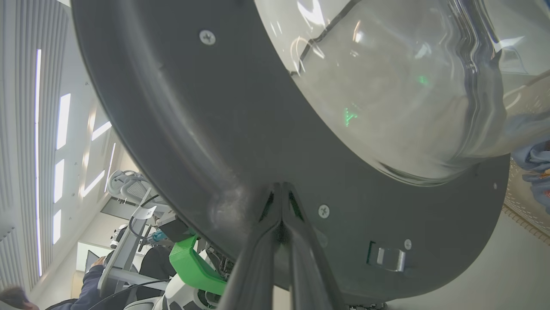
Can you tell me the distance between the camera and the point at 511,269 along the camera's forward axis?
0.354 metres

